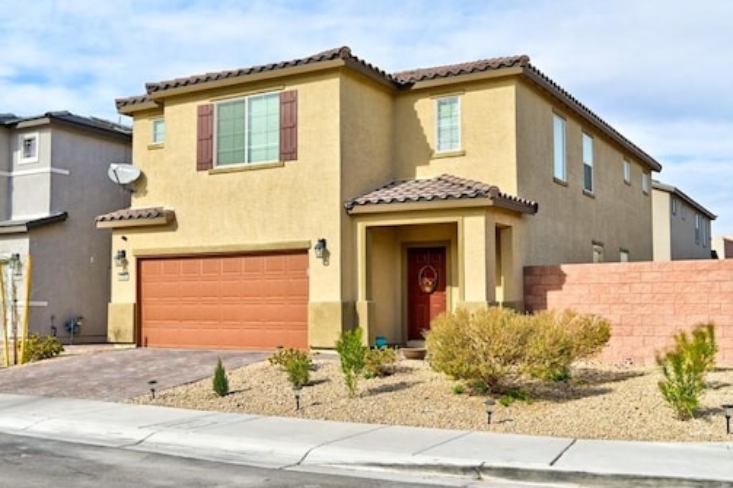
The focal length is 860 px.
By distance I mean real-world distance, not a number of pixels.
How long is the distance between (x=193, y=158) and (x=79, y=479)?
11603mm

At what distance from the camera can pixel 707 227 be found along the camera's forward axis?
45.7 m

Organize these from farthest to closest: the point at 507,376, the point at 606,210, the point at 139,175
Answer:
the point at 606,210 > the point at 139,175 > the point at 507,376

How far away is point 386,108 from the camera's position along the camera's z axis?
19289 mm

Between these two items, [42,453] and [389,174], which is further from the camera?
[389,174]

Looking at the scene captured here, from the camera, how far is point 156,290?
20004mm

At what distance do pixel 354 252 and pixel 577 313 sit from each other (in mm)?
4831

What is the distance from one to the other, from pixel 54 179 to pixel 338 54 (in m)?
10.4

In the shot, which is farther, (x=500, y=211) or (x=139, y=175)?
(x=139, y=175)

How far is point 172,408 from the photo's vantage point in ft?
43.6

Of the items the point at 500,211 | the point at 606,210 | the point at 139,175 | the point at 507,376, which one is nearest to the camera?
the point at 507,376

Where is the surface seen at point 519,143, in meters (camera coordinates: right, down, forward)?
(3.24, -2.13, 18.12)

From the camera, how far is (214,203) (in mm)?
19040

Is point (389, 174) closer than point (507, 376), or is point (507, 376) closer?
point (507, 376)

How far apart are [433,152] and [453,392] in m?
7.41

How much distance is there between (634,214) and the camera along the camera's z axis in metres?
27.7

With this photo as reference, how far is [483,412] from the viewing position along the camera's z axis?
1181cm

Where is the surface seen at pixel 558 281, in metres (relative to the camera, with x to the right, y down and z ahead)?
(3.86, 0.76, 17.14)

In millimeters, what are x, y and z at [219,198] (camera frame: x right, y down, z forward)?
(-3249, -998, 18992)

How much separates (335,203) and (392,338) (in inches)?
132

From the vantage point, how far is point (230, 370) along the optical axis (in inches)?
622

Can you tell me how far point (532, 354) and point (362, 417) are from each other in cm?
254

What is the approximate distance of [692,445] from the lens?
389 inches
